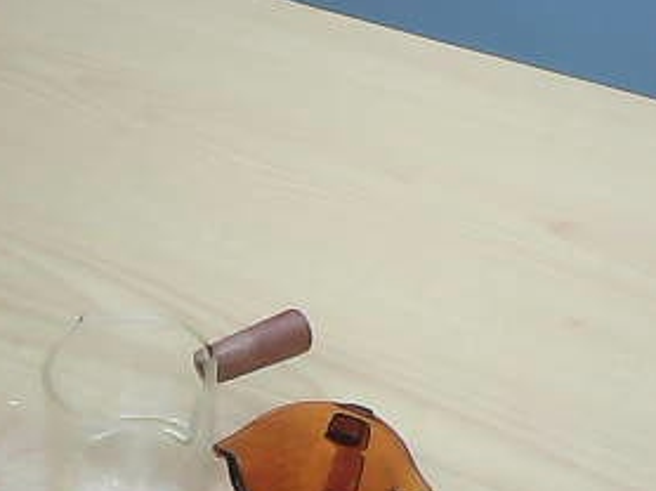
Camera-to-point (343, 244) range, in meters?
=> 0.552 metres
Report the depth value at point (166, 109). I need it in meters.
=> 0.651 metres
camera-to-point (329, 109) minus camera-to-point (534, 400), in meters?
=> 0.203 metres
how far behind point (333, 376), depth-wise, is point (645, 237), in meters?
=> 0.111 metres
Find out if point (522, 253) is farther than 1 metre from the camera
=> No
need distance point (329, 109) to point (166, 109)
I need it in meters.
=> 0.099 metres
